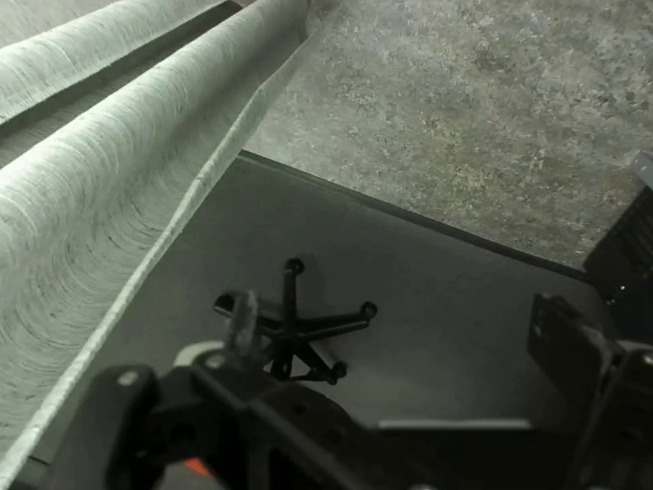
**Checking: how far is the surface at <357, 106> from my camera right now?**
158.1 cm

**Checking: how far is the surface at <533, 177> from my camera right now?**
164.8 cm

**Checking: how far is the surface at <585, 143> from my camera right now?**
157.3 cm

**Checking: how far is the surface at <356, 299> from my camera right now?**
192.3 cm

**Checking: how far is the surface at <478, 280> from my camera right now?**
183.9 cm

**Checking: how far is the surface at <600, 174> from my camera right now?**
162.1 cm

